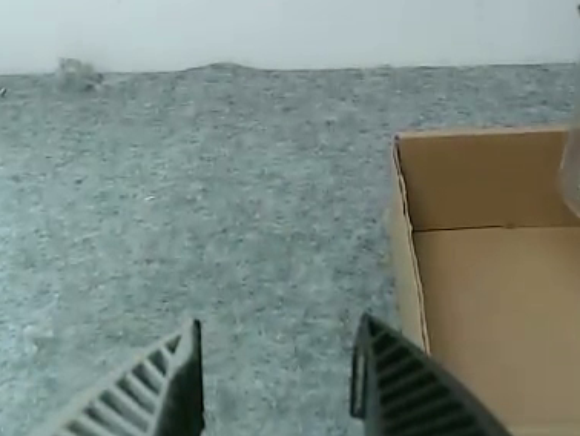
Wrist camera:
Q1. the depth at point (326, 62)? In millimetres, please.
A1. 580 millimetres

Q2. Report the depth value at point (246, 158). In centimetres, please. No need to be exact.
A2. 45 centimetres

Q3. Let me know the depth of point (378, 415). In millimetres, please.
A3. 107 millimetres

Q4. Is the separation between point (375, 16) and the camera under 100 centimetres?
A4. yes

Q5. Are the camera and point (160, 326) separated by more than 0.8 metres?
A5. no

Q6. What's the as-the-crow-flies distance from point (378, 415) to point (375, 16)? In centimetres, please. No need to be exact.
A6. 49 centimetres

